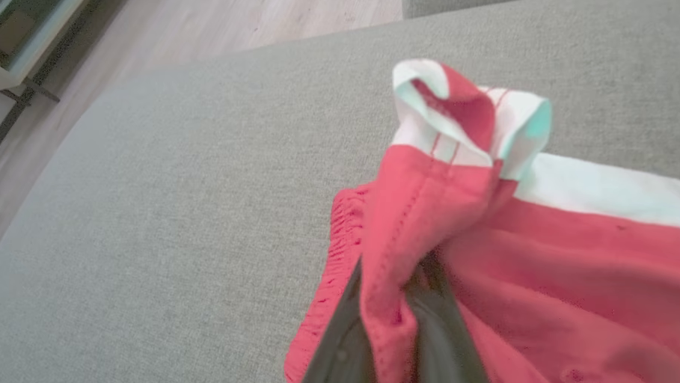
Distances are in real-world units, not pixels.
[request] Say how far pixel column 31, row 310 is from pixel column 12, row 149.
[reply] 1.802 m
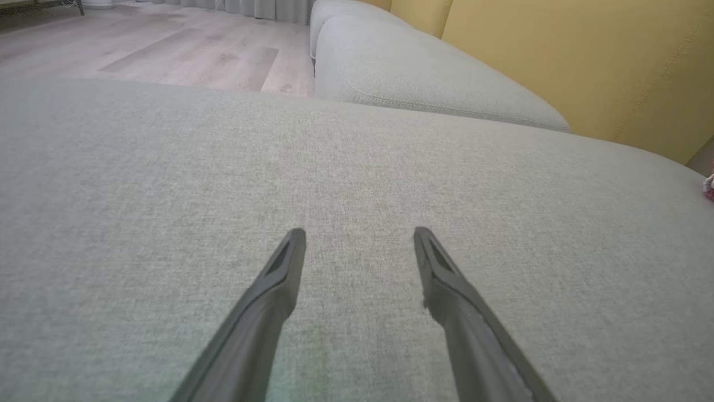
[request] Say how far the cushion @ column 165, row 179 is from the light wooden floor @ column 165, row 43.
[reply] 2.105 m
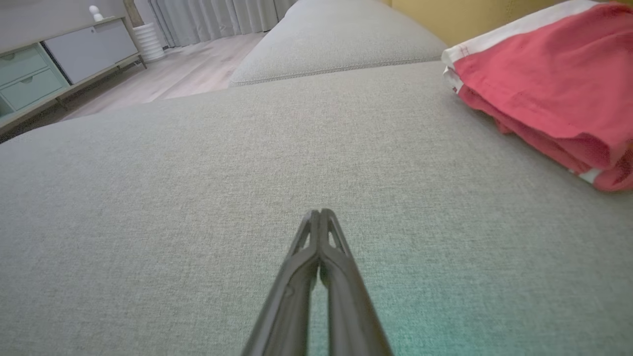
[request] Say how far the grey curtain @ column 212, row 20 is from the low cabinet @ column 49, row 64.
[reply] 2.051 m
